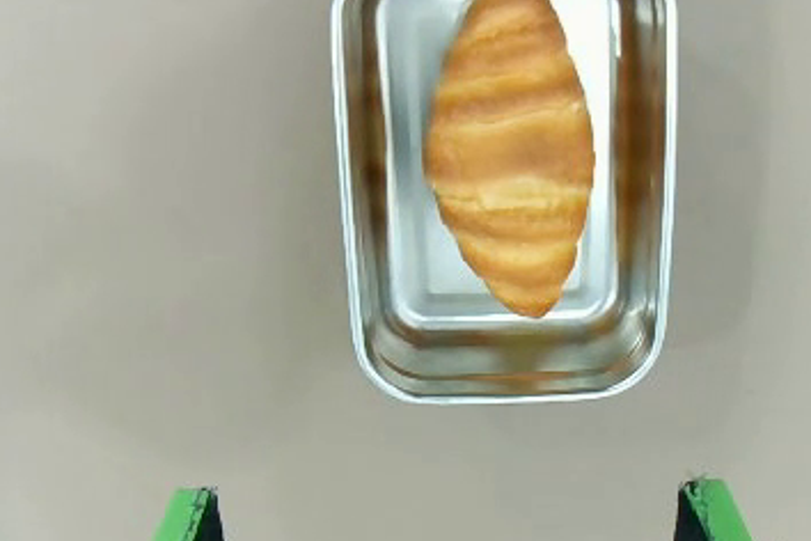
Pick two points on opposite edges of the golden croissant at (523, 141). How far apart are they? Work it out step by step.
Actual span ≈ 6.4 cm
Edge pixels: (431, 124), (591, 154)
Span in pixels = √((591 - 431)² + (154 - 124)²) = 163 px
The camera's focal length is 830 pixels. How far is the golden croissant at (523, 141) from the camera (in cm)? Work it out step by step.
Distance = focal length × actual span / span in pixels = 830 × 6.4 / 163 = 32.6 cm
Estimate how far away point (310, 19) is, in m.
0.34
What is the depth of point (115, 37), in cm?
34.8
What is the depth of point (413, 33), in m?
0.34
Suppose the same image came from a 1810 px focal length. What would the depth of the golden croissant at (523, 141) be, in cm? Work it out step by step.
Distance = focal length × actual span / span in pixels = 1810 × 6.4 / 163 = 71.1 cm
